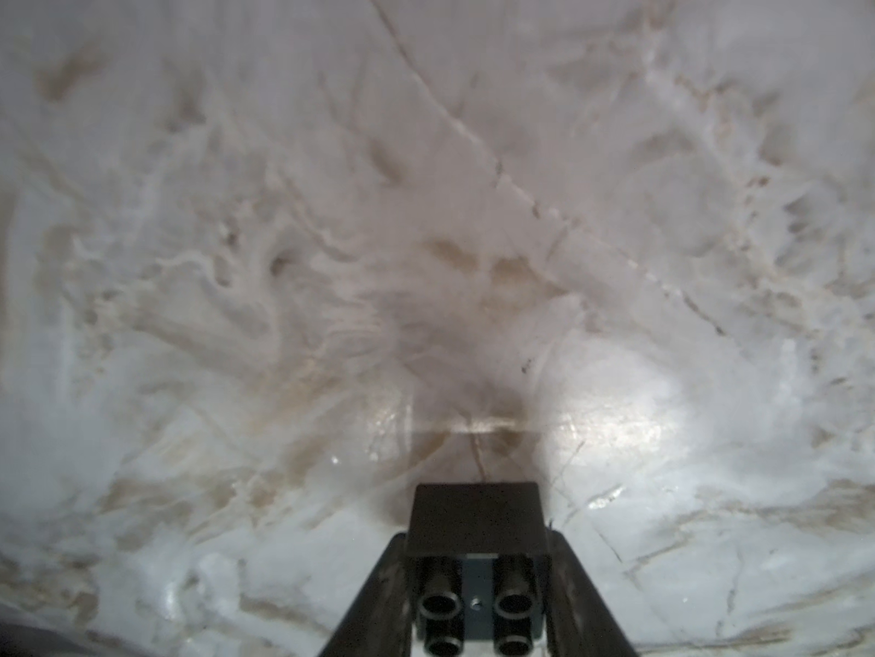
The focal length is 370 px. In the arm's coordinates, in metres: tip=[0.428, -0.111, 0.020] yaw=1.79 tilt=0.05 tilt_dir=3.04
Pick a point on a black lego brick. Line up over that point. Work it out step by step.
Black lego brick: pixel (477, 515)
Spot straight below the gripper: (480, 551)
Gap right in the image ≈ 0.000 m
Gap up in the image ≈ 0.018 m
Image right, in the arm's axes = (cos(yaw), sin(yaw)) = (cos(1.79), sin(1.79)) = (-0.217, 0.976)
Image up, in the arm's axes = (-sin(yaw), cos(yaw)) = (-0.976, -0.217)
Move = gap right × image right + gap up × image up = 0.000 × (-0.217, 0.976) + 0.018 × (-0.976, -0.217) = (-0.018, -0.004) m
Target = tip + move = (0.428, -0.111) + (-0.018, -0.004) = (0.410, -0.115) m
Length of the move = √((-0.018)² + (-0.004)²) = 0.018 m
Lined up before the move (within 0.02 m)? 0.018 < 0.02, so yes
